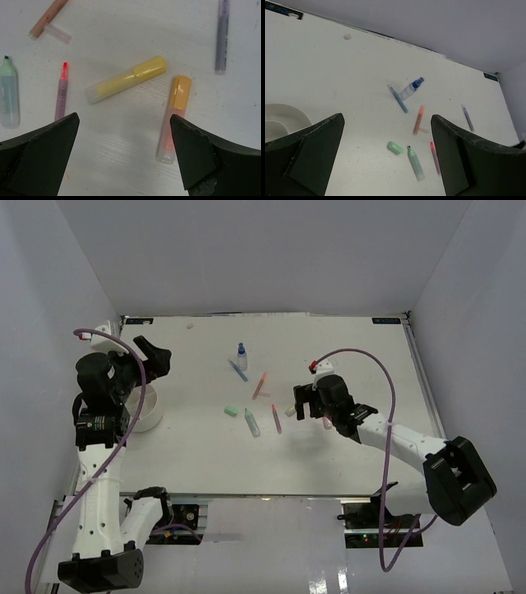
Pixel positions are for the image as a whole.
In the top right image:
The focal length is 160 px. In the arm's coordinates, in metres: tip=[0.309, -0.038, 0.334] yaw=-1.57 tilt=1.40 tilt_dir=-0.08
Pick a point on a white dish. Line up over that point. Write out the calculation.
White dish: at (287, 116)
Spot straight below the gripper: (336, 159)
Gap right in the picture ≈ -0.124 m
Gap up in the picture ≈ 0.071 m
Picture right, in the arm's axes = (cos(yaw), sin(yaw)) = (cos(-1.57), sin(-1.57)) = (0.001, -1.000)
Picture up, in the arm's axes = (-sin(yaw), cos(yaw)) = (1.000, 0.001)
Move = gap right × picture right + gap up × picture up = -0.124 × (0.001, -1.000) + 0.071 × (1.000, 0.001) = (0.071, 0.124) m
New position = tip + move = (0.309, -0.038) + (0.071, 0.124) = (0.380, 0.086) m
Length of the move = √(0.071² + 0.124²) = 0.143 m
Lined up already (within 0.02 m)? 0.143 ≥ 0.02, so no
